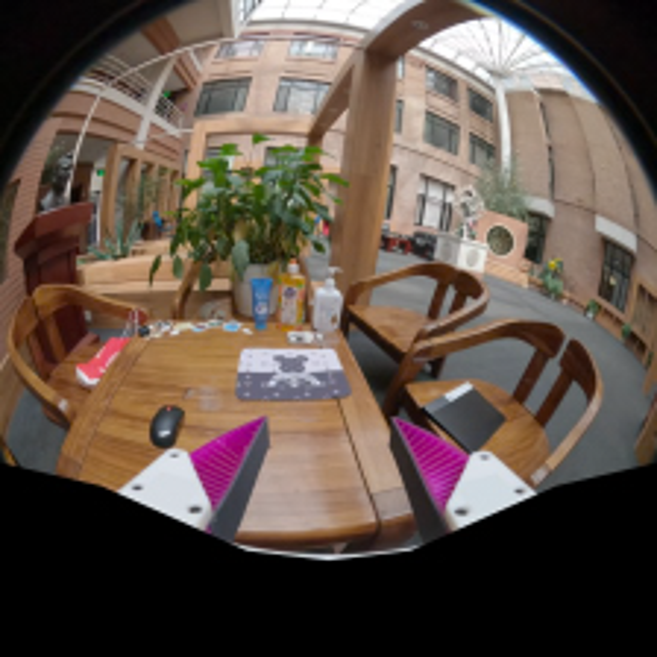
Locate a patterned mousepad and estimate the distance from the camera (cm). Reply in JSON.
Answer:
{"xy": [291, 373], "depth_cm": 60.1}

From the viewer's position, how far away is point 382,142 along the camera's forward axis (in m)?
1.440

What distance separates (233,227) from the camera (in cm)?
103.4

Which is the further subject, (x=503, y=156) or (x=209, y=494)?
(x=503, y=156)

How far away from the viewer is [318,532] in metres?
0.266

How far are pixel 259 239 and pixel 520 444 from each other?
4.512 ft

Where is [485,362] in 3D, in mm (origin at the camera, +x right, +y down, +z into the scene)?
(1338, 295, 1888)

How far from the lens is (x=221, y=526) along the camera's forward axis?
62 millimetres

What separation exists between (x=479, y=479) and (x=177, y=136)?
8.678m

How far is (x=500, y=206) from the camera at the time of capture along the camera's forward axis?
618.4 centimetres

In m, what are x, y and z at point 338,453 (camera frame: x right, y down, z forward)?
(0.017, 0.217, 0.406)

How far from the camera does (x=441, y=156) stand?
600.1cm

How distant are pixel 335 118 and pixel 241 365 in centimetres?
385.7

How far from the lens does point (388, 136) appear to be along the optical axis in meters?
1.428

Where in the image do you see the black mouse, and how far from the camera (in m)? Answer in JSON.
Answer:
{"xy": [165, 426], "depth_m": 0.356}

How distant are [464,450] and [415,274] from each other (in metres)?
1.253

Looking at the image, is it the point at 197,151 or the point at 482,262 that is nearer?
the point at 197,151

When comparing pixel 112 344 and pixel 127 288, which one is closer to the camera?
pixel 112 344

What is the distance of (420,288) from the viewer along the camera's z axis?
3726 millimetres

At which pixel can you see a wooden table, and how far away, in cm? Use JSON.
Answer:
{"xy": [294, 441], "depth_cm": 42.0}
